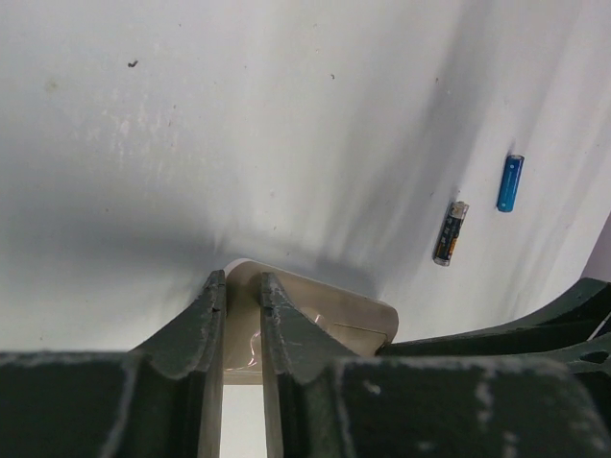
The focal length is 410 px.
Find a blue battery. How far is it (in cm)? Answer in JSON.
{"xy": [508, 189], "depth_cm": 30.2}
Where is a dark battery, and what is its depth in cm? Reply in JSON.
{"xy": [457, 210], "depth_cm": 26.1}
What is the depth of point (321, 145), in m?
0.17
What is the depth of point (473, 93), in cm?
23.3
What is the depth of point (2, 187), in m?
0.10
